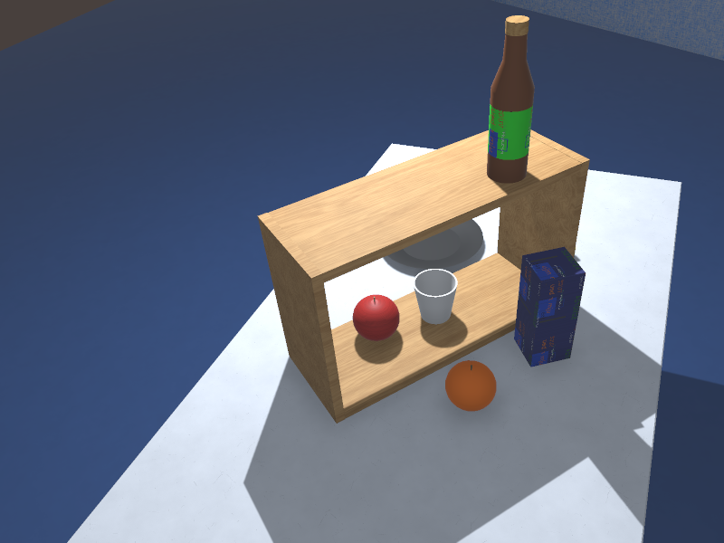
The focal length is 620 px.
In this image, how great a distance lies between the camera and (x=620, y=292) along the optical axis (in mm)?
1170

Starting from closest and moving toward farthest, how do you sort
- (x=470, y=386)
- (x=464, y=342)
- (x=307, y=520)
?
(x=307, y=520)
(x=470, y=386)
(x=464, y=342)

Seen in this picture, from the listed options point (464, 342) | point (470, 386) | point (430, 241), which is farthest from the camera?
point (430, 241)

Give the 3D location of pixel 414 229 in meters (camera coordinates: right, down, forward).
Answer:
(0.072, -0.058, 0.867)

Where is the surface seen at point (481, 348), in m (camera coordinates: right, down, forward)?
(0.207, 0.135, 1.089)

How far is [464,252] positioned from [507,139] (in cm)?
41.6

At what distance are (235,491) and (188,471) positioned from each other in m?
0.09

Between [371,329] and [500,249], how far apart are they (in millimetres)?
358

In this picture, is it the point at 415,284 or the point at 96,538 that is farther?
the point at 415,284

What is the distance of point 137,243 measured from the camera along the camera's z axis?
104.51 inches

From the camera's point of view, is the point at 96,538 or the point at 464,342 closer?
the point at 96,538

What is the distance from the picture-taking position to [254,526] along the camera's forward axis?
0.87m

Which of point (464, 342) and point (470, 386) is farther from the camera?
point (464, 342)

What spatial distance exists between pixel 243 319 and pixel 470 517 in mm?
1501

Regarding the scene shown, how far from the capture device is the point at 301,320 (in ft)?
3.06

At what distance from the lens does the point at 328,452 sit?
3.117 ft

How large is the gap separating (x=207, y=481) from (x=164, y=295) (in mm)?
1550

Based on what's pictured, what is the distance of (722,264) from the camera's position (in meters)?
2.24

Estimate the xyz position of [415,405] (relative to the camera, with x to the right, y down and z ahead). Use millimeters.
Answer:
(87, 216, 1004)

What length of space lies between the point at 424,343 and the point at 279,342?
267 mm

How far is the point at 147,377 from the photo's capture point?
2046 mm

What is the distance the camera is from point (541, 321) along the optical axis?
98.3cm

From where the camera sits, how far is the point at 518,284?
1187mm
